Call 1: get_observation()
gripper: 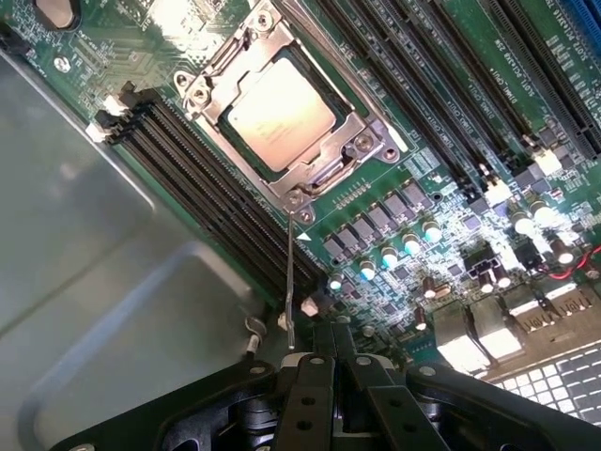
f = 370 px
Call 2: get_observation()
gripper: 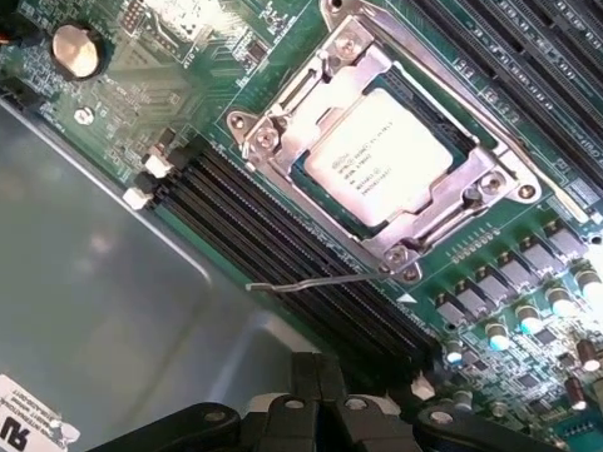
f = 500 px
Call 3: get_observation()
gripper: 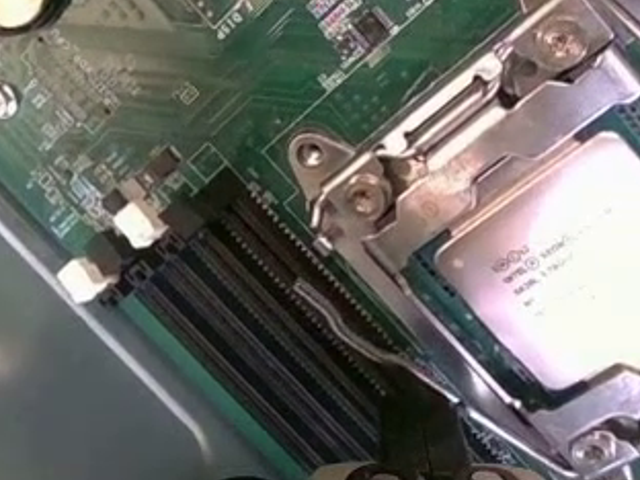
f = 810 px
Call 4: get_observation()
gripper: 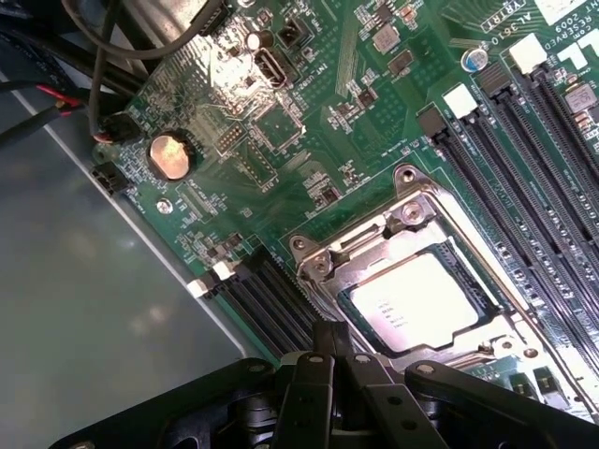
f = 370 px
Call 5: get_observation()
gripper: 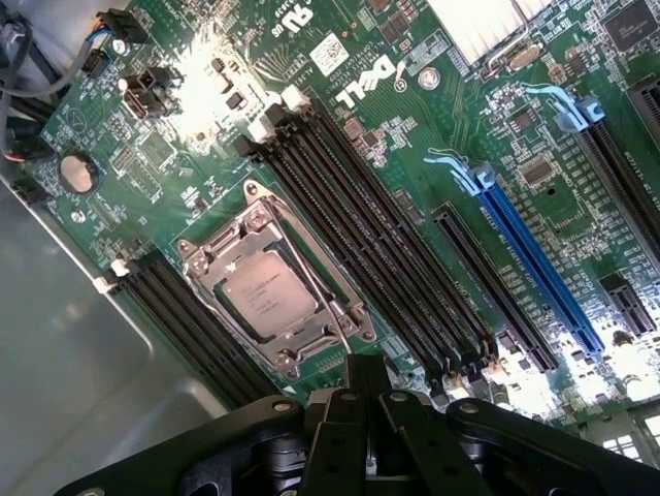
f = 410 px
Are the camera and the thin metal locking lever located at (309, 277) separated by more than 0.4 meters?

no

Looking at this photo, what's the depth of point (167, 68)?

Depth: 0.184 meters.

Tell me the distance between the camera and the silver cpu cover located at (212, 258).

0.213 meters, roughly.

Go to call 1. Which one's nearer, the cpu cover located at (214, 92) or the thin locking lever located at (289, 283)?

The cpu cover is the nearer one.

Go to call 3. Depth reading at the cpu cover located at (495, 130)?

Around 0.139 meters.

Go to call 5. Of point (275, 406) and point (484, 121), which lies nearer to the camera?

Point (275, 406), I think.

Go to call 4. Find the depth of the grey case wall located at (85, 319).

It's about 0.145 meters away.

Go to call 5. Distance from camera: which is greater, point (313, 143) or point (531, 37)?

I'd go with point (313, 143).

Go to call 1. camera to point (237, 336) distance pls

I'd say 0.214 meters.

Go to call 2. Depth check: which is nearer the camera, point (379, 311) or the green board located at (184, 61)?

Going with the green board located at (184, 61).

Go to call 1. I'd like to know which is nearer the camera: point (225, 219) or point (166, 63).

Closer: point (166, 63)

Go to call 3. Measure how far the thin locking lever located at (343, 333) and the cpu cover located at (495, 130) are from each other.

Roughly 0.057 meters in a straight line.

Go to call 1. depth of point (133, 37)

It's roughly 0.180 meters from the lens.

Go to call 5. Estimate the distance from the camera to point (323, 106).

I'd estimate 0.170 meters.

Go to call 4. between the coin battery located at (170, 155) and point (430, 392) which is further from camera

The coin battery located at (170, 155), by depth.

